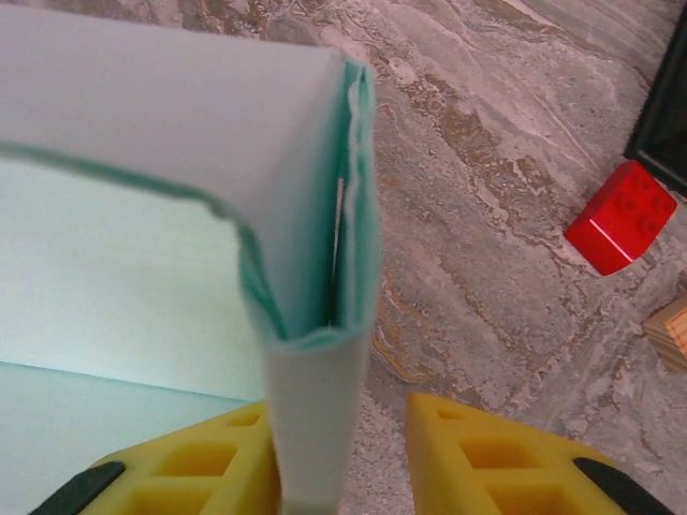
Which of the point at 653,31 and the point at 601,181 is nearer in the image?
the point at 601,181

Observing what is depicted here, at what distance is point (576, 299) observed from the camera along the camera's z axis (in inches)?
8.68

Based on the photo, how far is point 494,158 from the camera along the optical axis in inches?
8.97

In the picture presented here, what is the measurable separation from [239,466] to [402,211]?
0.535 ft

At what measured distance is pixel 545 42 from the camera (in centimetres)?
25.2

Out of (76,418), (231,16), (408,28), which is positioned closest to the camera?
(76,418)

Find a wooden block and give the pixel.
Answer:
(671, 327)

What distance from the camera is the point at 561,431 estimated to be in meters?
0.204

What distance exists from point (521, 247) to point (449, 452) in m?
0.176

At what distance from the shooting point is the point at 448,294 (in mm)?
206

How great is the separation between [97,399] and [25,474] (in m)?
0.033

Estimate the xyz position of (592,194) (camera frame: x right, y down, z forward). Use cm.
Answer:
(14.0, -3.6, 23.6)

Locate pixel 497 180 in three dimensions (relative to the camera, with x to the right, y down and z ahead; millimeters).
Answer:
(82, -42, 225)

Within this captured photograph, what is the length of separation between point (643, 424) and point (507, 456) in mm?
196

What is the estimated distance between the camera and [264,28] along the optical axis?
216 mm

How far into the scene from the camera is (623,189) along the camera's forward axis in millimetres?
217

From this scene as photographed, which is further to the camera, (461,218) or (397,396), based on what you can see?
(461,218)

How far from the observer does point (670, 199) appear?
222 millimetres
